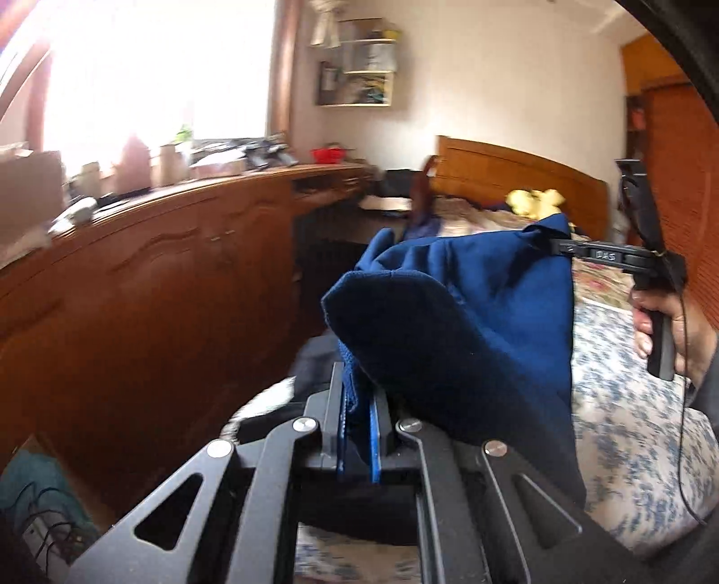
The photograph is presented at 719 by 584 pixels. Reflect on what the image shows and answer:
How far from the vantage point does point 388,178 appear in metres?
1.803

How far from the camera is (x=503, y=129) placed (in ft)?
5.087

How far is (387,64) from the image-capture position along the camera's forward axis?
140.5cm

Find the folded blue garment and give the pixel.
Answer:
(453,324)

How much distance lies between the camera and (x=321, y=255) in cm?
134.0

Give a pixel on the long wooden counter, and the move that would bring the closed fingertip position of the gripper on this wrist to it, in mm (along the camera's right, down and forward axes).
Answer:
(148, 279), offset (-436, -75, 323)

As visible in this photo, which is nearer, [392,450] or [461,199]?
[392,450]

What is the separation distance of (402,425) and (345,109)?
2.316 metres

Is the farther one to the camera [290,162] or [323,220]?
[323,220]

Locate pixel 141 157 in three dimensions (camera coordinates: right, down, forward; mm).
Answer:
(-626, -408, 536)

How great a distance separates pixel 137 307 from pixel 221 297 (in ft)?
0.926

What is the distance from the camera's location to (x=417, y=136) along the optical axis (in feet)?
5.861

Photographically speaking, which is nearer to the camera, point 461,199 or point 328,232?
point 328,232

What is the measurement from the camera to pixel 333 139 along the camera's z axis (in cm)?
195.9

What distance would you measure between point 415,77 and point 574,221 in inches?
63.43

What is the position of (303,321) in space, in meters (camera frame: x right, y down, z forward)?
(-0.252, 0.108, 1.271)

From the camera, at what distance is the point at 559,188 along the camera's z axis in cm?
151.7

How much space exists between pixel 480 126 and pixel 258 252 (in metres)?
1.828

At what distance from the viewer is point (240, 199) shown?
696 mm
